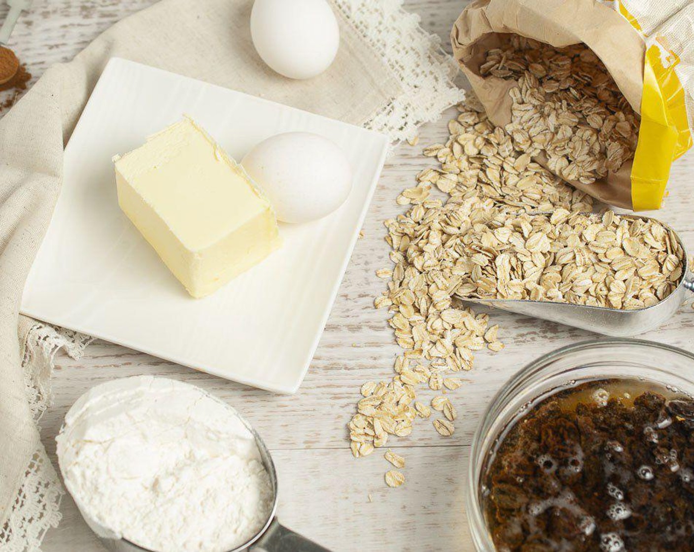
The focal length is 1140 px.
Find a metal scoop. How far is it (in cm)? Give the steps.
Position in the image: (605, 313)
Opposite edges: (461, 298), (692, 290)
Apparent size = √((692 − 461)² + (298 − 290)²) = 231 px
Physical size ≈ 12.5 cm
Depth = focal length × physical size ÷ apparent size = 1140 × 12.5 ÷ 231 = 61.7 cm
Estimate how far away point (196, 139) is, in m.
0.607
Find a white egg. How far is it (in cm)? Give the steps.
Position in the image: (300, 175)
Opposite edges: (248, 154), (348, 193)
Apparent size = √((348 − 248)² + (193 − 154)²) = 107 px
Physical size ≈ 5.8 cm
Depth = focal length × physical size ÷ apparent size = 1140 × 5.8 ÷ 107 = 61.8 cm
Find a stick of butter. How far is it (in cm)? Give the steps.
Position in the image: (195, 207)
Opposite edges: (143, 145), (247, 268)
Apparent size = √((247 − 143)² + (268 − 145)²) = 161 px
Physical size ≈ 8.5 cm
Depth = focal length × physical size ÷ apparent size = 1140 × 8.5 ÷ 161 = 60.2 cm
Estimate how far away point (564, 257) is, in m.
0.625
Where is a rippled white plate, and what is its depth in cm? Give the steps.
Position in the image: (132, 272)
Opposite edges: (66, 178), (329, 302)
Apparent size = √((329 − 66)² + (302 − 178)²) = 291 px
Physical size ≈ 16.2 cm
Depth = focal length × physical size ÷ apparent size = 1140 × 16.2 ÷ 291 = 63.5 cm
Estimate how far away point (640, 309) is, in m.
0.606
